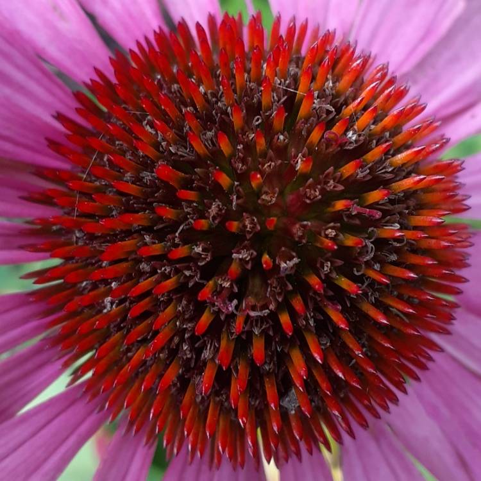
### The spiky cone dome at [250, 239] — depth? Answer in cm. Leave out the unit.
7.0

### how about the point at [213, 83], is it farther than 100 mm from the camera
no

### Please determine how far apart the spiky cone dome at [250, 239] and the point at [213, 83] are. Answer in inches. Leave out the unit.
0.6

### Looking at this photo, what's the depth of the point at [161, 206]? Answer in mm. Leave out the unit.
71

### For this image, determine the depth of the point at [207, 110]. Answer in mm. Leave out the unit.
74

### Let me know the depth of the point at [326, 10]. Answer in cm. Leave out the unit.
9.4

